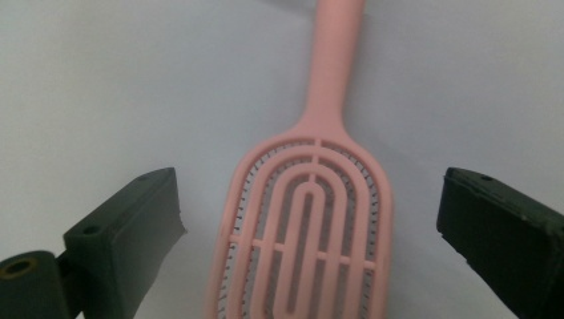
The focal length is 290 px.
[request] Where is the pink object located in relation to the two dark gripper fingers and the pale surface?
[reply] The pink object lies on the pale surface, between the two dark gripper fingers.
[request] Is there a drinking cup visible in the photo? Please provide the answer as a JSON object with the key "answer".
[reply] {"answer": "no"}
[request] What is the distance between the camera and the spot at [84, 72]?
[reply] 21.7 cm
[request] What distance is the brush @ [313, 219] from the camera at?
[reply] 12.9 cm
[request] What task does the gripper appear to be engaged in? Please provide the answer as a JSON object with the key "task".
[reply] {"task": "positioning the open gripper around a pink hairbrush, apparently to pick it up"}
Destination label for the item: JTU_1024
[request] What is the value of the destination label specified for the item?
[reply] The destination label specified for the item is JTU_1024.
